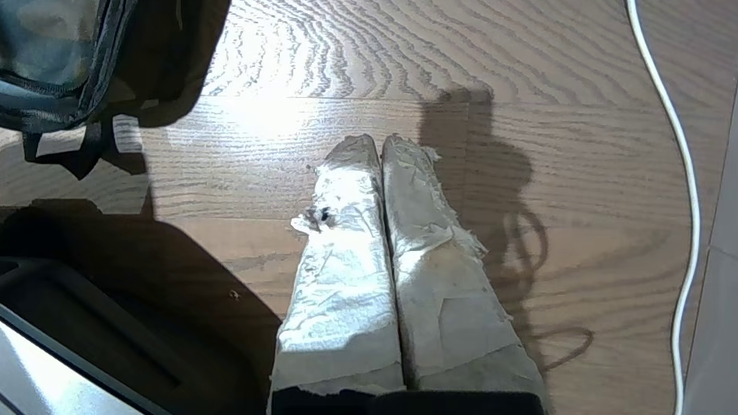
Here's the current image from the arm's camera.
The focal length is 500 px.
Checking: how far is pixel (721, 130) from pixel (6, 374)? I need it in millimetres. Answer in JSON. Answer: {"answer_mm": 677}
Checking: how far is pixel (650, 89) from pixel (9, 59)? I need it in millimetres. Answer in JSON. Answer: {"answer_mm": 587}
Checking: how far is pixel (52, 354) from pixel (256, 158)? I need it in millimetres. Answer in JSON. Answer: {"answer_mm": 280}
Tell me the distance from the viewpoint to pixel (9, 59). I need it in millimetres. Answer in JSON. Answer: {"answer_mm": 341}
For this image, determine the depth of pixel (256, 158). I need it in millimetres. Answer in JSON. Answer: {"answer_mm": 530}
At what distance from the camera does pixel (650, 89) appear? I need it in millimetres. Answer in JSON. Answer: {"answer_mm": 535}
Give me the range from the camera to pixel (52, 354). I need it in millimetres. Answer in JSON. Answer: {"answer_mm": 303}
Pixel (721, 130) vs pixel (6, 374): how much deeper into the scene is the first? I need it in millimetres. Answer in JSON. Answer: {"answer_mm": 251}
